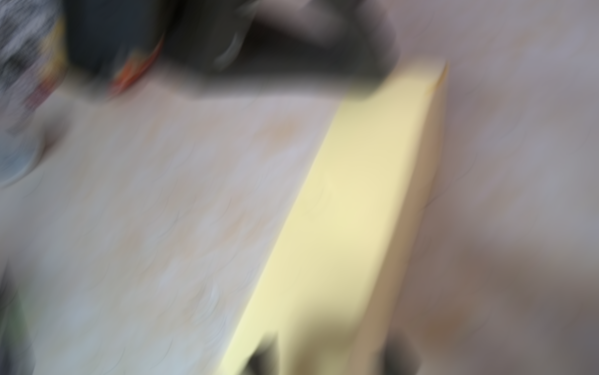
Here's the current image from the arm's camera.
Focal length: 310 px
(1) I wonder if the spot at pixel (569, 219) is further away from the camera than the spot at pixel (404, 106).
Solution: yes
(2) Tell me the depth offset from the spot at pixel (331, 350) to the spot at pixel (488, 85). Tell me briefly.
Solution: Around 125 millimeters deeper.
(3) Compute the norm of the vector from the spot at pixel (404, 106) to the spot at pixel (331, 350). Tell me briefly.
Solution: Close to 95 millimeters.
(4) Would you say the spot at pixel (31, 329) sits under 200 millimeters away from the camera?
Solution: no
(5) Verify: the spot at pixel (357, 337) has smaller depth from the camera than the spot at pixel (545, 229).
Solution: yes
